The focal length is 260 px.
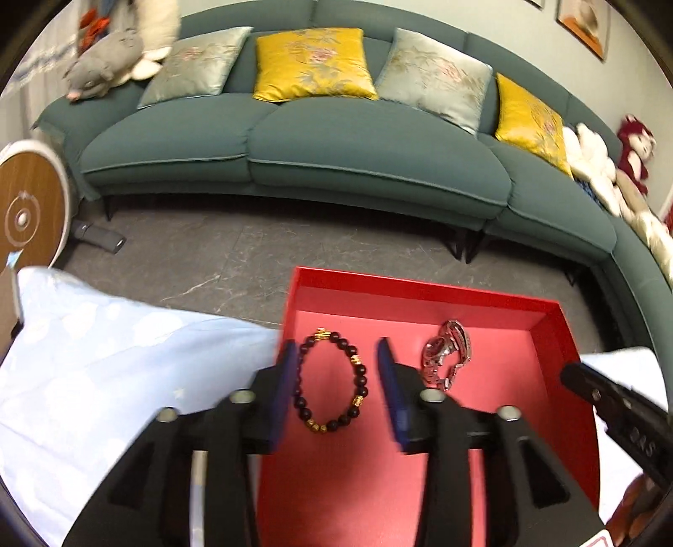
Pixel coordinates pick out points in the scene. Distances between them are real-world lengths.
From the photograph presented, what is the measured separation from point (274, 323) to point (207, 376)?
48.0cm

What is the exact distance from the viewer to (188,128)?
1.728 feet

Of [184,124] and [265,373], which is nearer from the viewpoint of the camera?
[265,373]

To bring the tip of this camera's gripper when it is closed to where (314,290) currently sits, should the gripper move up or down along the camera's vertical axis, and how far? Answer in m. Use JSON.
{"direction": "up", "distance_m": 0.030}

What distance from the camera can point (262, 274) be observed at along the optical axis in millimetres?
720

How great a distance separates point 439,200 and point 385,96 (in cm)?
51.2

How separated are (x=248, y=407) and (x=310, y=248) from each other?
0.75 meters

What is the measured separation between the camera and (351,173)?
0.57 m

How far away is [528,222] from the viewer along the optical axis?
60.6cm

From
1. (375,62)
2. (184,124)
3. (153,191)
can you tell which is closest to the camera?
(184,124)

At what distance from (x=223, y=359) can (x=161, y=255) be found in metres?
0.76

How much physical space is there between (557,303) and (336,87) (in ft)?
2.87

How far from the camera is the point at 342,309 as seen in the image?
0.20 m

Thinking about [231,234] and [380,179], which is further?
[231,234]

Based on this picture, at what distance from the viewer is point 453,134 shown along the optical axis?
650 millimetres

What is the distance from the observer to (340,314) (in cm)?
20.0

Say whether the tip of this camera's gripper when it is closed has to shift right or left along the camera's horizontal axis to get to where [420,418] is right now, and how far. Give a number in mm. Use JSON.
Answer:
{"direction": "right", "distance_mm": 25}

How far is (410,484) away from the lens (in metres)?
0.13

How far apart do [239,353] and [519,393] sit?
0.767ft

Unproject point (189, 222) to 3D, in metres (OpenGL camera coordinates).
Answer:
(-0.541, 0.221, -0.823)

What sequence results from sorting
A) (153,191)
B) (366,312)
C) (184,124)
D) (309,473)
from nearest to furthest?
(309,473) < (366,312) < (184,124) < (153,191)

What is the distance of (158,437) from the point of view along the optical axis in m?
0.05

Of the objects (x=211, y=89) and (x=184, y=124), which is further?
(x=211, y=89)

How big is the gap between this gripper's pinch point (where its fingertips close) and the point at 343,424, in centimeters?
5.8

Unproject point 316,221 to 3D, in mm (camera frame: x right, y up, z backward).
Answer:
(-73, 217, -894)

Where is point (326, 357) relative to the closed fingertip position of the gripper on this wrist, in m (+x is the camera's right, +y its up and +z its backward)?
(-0.008, -0.018, -0.049)

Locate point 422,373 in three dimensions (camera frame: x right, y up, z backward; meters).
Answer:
(0.064, -0.068, -0.180)
